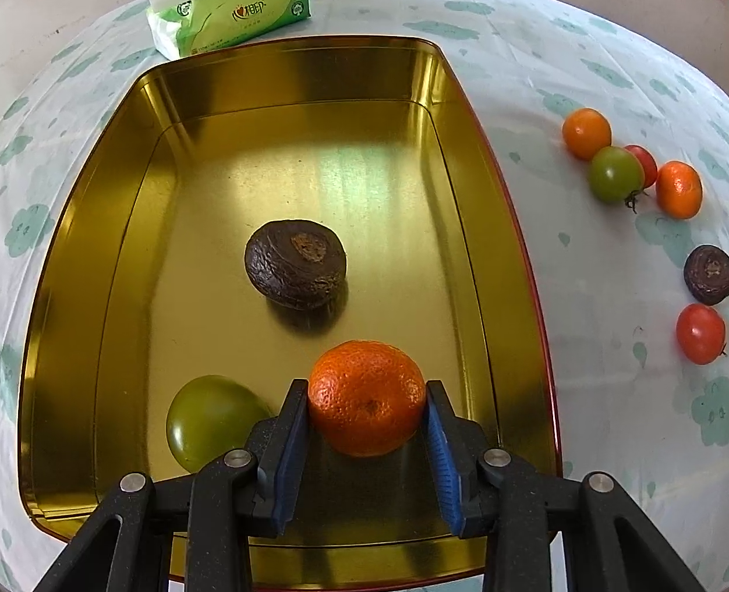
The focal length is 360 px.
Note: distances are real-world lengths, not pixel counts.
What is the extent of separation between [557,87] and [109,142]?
1.054 feet

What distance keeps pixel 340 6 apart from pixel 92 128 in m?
0.27

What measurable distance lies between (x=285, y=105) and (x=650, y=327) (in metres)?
0.25

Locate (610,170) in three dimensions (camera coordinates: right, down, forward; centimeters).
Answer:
(13.8, -7.1, 15.8)

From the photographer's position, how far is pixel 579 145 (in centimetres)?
18.2

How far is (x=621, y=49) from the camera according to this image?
311mm

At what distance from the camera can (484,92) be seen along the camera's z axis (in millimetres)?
216

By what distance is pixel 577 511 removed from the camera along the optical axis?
60mm

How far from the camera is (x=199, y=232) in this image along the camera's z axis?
0.531ft

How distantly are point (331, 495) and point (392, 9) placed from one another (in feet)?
1.33

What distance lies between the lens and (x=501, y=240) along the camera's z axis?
0.389 ft

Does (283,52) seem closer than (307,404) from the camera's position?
No

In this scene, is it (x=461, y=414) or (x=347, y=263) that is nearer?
(x=461, y=414)

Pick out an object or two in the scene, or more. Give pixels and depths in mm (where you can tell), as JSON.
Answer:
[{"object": "gold tin", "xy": [78, 229], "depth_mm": 119}, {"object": "orange mandarin", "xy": [367, 396], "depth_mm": 100}, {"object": "green tissue pack", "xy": [230, 2]}, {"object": "dark wrinkled fruit", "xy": [295, 262], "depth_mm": 125}, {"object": "green tomato", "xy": [209, 421], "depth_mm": 97}]

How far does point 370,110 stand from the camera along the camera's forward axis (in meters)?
0.20

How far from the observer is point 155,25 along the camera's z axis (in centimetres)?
20.5

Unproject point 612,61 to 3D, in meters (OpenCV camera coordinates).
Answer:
(0.295, -0.281, 0.282)

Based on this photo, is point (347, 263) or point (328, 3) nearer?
point (347, 263)
